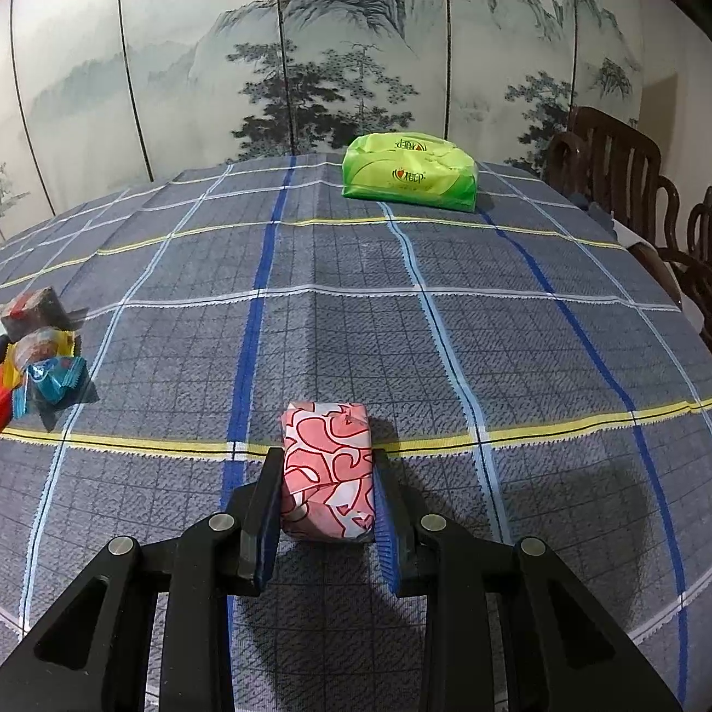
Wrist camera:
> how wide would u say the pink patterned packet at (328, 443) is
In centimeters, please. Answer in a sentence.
The span of the pink patterned packet at (328, 443) from edge to edge is 2.8 cm.
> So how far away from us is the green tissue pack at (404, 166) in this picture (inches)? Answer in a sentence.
Along the camera's viewing axis, the green tissue pack at (404, 166) is 10.7 in out.
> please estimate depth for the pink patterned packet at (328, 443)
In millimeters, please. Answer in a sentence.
The z-distance from the camera to the pink patterned packet at (328, 443) is 111 mm.
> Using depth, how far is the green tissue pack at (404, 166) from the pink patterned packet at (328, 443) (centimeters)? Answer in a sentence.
The real-world distance between the green tissue pack at (404, 166) and the pink patterned packet at (328, 443) is approximately 28.0 cm.
